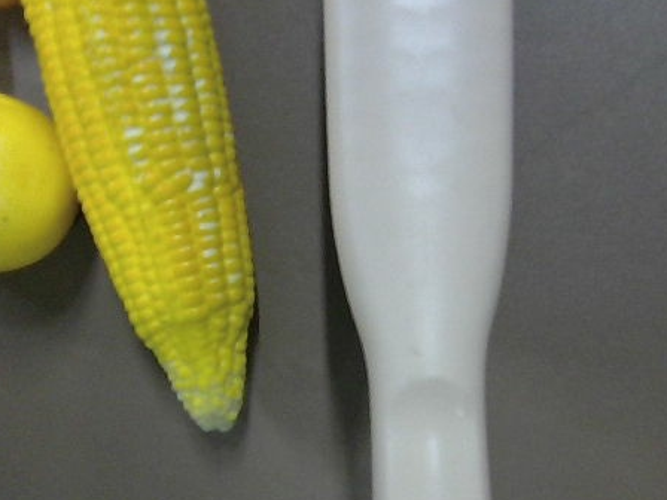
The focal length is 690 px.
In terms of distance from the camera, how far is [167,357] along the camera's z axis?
0.191 m

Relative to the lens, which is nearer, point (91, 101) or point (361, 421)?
point (91, 101)

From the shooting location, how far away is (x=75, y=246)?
24.6cm

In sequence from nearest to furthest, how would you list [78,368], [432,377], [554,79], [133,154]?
[432,377] < [133,154] < [554,79] < [78,368]

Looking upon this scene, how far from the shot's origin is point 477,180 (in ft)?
0.439

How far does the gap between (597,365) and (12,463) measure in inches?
8.24

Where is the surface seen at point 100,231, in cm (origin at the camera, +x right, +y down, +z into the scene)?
(-6.3, -0.5, 19.0)

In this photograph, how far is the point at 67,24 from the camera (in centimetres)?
18.3

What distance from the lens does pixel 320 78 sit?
0.727ft

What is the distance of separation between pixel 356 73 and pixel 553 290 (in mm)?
103

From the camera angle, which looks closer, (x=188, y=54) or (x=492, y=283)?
(x=492, y=283)

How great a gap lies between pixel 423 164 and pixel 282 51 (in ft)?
0.357

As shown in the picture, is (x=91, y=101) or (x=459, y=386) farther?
(x=91, y=101)

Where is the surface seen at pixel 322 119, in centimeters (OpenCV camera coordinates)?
(-0.3, -4.1, 22.2)

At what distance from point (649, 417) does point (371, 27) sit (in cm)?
14.3

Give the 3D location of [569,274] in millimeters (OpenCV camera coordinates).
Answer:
(71, 7, 204)

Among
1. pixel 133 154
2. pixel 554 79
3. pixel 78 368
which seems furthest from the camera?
pixel 78 368

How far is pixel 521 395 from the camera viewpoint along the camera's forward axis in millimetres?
209

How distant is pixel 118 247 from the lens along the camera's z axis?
0.187 m

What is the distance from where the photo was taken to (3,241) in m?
0.208

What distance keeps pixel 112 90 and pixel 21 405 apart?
0.134m

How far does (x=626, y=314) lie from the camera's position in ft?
0.657

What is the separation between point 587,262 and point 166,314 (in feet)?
0.402
